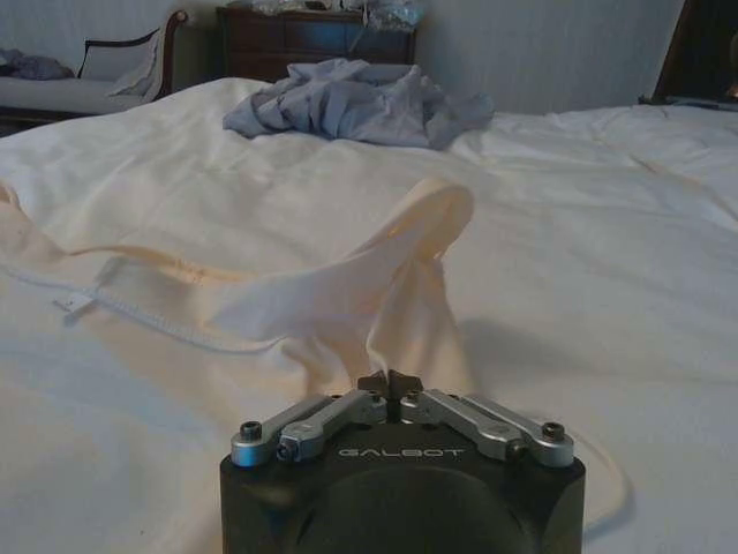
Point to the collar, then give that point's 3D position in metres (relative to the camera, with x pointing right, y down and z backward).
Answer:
[381,266], at (0.010, -0.008, -0.255)

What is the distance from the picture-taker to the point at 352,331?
0.258 metres

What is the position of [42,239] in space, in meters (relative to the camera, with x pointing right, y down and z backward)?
(-0.234, -0.029, -0.327)

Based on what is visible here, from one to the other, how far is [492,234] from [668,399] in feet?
0.767

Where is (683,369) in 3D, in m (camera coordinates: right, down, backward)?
(0.197, 0.055, -0.275)

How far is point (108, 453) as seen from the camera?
200 millimetres

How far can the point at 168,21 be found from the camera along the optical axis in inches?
94.96

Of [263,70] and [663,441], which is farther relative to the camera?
[263,70]

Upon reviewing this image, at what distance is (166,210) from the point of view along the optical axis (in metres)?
0.448

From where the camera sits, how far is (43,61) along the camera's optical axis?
3125 millimetres

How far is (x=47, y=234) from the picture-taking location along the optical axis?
419 millimetres

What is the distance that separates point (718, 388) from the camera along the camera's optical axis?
260 mm

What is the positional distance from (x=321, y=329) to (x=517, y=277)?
0.643ft

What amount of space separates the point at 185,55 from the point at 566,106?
244.3 cm

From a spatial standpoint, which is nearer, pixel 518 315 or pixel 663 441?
pixel 663 441

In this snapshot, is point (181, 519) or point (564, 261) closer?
point (181, 519)

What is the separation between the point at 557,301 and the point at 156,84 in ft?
9.412

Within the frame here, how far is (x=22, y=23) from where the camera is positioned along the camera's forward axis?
10.606 ft
